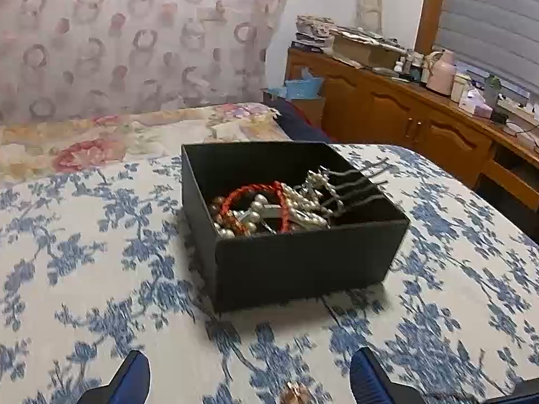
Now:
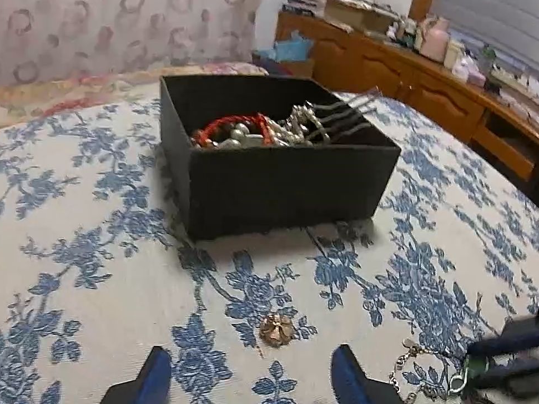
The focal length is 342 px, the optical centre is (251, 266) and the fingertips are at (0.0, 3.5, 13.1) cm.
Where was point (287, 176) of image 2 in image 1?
[305, 256]
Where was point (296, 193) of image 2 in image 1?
[313, 269]
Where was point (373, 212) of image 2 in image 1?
[384, 276]
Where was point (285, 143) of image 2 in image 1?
[301, 214]
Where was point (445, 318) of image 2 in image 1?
[449, 377]
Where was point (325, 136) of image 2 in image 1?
[339, 203]
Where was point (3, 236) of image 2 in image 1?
[36, 302]
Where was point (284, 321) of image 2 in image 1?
[302, 389]
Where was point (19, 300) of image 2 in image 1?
[58, 367]
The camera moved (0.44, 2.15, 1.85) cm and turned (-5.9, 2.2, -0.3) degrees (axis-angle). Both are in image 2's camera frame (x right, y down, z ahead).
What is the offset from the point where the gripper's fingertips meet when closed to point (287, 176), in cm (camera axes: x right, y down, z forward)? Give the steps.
In image 1: (305, 256)
Lens distortion: small
With the camera's turn undone = (305, 256) rotated by (5.9, -2.2, 0.3) degrees = (292, 221)
Shift in y = 221 - 176 = 45 px
Pixels from centre = 221 - 266 = -45 px
Depth = (focal length × move down - pixels from centre × move ahead) / shift = (342 × 2.15 - (-45) × 1.85) / 45 = (735.3 - (-83.25)) / 45 = 818.55 / 45 = 18.2 cm
Right of the camera = (x - centre x) × depth / focal length = (287 - 251) × 18.2 / 342 = 1.9 cm
Down from the camera = (y - centre y) × depth / focal length = (176 - 266) × 18.2 / 342 = -4.8 cm
Offset = (right, down, depth) - fingertips = (1.9, -4.8, 18.2) - (0.0, 3.5, 13.1) = (1.9, -8.3, 5.1) cm
Between the fingers? no
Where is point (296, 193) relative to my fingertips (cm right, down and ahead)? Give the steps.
In image 1: (313, 269)
Lens distortion: small
With the camera's turn undone = (313, 269) rotated by (5.9, -2.2, 0.3) degrees = (300, 234)
Shift in y = 234 - 193 = 41 px
Pixels from centre = 234 - 266 = -32 px
Depth = (focal length × move down - pixels from centre × move ahead) / shift = (342 × 2.15 - (-32) × 1.85) / 41 = (735.3 - (-59.2)) / 41 = 794.5 / 41 = 19.4 cm
Right of the camera ≈ 2.6 cm
Down from the camera ≈ -4.3 cm
Offset = (right, down, depth) - fingertips = (2.6, -4.3, 19.4) - (0.0, 3.5, 13.1) = (2.6, -7.8, 6.3) cm
Between the fingers? no
